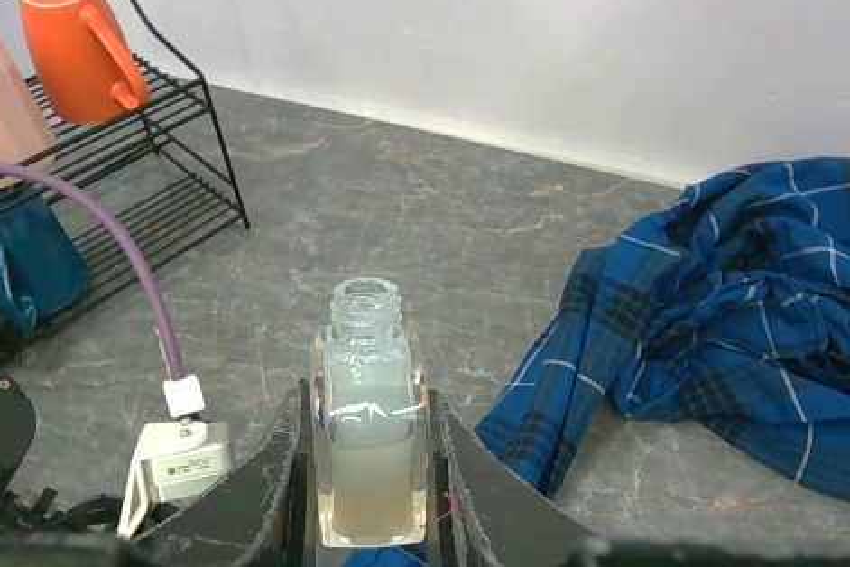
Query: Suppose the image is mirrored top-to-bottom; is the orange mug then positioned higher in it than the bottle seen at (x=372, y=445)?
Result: No
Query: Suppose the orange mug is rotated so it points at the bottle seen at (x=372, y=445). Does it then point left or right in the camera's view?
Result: Right
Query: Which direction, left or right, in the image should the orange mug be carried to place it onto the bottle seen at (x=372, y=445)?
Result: Right
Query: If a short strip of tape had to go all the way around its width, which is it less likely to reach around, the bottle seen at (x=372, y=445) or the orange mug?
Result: The orange mug
